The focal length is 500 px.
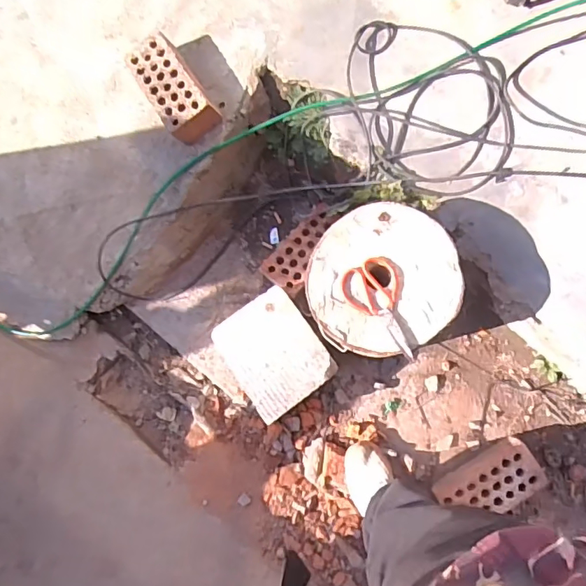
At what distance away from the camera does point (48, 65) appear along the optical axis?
1.224m

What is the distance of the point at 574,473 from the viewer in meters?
1.191

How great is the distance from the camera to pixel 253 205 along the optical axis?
1.292 meters

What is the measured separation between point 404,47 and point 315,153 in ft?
0.975

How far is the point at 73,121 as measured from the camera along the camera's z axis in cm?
121.5

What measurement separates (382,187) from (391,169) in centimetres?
4.2

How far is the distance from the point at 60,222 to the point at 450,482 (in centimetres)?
112.4

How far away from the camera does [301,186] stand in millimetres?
1302

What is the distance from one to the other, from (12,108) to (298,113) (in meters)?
0.709

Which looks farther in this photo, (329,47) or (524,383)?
(524,383)

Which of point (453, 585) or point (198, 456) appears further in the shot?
point (198, 456)

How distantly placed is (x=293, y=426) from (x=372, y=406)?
20.2 cm

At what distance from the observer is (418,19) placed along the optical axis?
108.1 cm

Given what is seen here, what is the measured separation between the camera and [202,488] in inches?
48.90

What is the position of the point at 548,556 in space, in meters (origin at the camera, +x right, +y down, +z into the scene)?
(0.216, 0.222, 0.422)

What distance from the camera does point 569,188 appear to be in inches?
41.09

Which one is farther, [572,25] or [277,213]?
[277,213]

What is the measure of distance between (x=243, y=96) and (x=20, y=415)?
3.212ft

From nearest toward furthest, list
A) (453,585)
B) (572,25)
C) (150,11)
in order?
(453,585), (572,25), (150,11)

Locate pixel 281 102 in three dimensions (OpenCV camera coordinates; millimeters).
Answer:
(-27, -449, 1180)

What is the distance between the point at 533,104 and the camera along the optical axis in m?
1.046

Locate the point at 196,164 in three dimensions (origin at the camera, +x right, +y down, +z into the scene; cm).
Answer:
(-22.3, -29.5, 115.0)

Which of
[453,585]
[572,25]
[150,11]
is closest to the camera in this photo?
[453,585]
